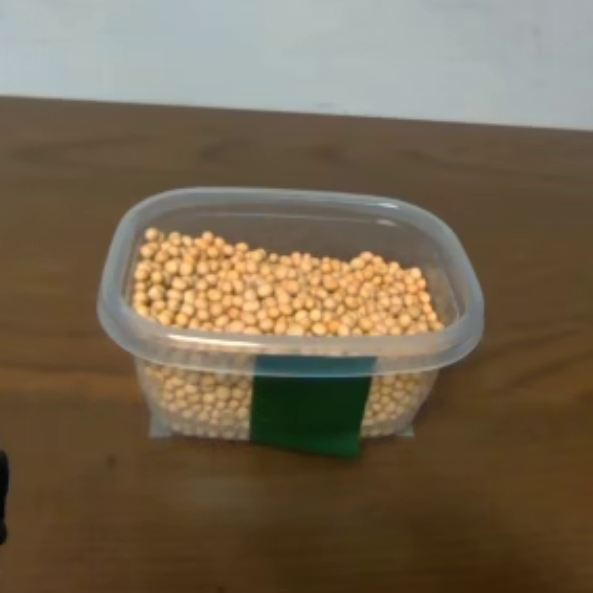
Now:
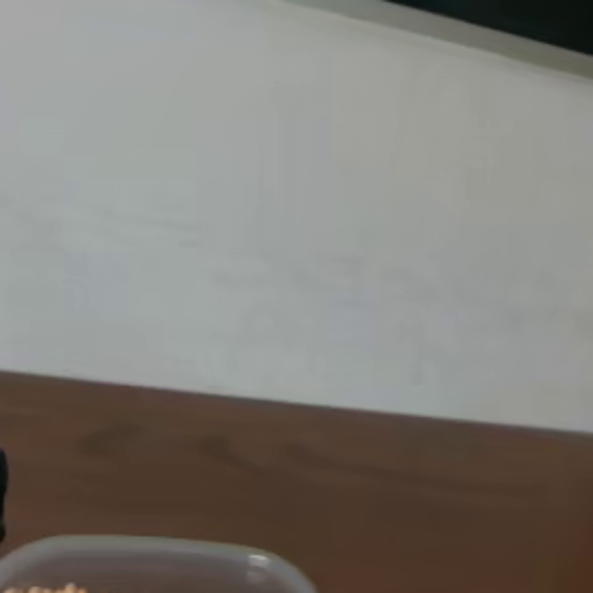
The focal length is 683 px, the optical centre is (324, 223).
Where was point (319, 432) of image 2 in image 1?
[434, 143]
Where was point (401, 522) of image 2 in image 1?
[525, 213]
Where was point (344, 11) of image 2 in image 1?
out of view
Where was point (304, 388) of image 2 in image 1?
[416, 102]
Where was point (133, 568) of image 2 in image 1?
[262, 215]
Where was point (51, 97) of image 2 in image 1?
out of view
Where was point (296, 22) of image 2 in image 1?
out of view
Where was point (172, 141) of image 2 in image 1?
out of view
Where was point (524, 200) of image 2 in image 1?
out of view
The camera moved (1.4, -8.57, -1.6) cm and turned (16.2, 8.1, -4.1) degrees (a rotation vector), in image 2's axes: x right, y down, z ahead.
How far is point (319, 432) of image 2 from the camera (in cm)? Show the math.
In image 1: (434, 143)
Lens distortion: small
With the camera's turn undone = (434, 143) rotated by (-16.2, -8.1, 4.1) degrees = (335, 342)
Parallax in y = 342 - 432 = -90 px
Pixels from centre = 342 - 223 = 119 px
Depth = (focal length * move down - pixels from centre * move ahead) / parallax = (683 * (-8.57) - 119 * (-1.6)) / (-90) = (-5853.31 - (-190.4)) / (-90) = -5662.91 / (-90) = 62.9 cm
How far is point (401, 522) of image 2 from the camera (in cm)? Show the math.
In image 1: (525, 213)
Lens distortion: small
With the camera's turn undone = (525, 213) rotated by (-16.2, -8.1, 4.1) degrees = (422, 419)
Parallax in y = 419 - 522 = -103 px
Pixels from centre = 419 - 223 = 196 px
Depth = (focal length * move down - pixels from centre * move ahead) / parallax = (683 * (-8.57) - 196 * (-1.6)) / (-103) = (-5853.31 - (-313.6)) / (-103) = -5539.71 / (-103) = 53.8 cm
